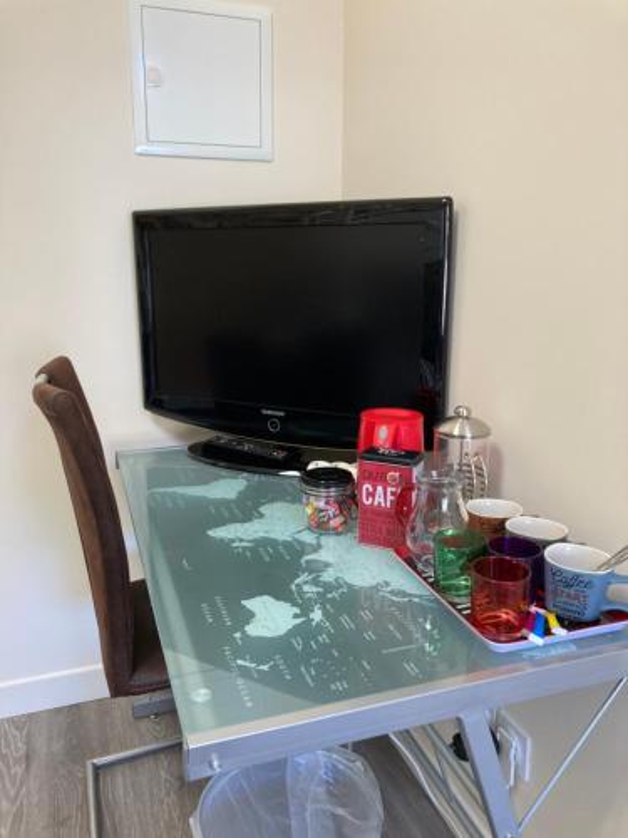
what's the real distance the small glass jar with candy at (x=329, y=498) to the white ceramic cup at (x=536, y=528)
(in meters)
In the real scene, the small glass jar with candy at (x=329, y=498) and the white ceramic cup at (x=536, y=528) are separated by 0.312 m, point to point.

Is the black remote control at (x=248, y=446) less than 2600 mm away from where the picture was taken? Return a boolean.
True

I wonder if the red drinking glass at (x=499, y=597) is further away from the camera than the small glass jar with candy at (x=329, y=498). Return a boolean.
False

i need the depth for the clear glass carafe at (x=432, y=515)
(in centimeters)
Measured from the camera, the clear glass carafe at (x=432, y=515) is 139.0 cm away.

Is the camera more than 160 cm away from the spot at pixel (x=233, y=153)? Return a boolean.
True

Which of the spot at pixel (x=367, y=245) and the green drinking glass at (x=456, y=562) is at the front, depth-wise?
In this photo, of the spot at pixel (x=367, y=245) and the green drinking glass at (x=456, y=562), the one closer to the camera is the green drinking glass at (x=456, y=562).

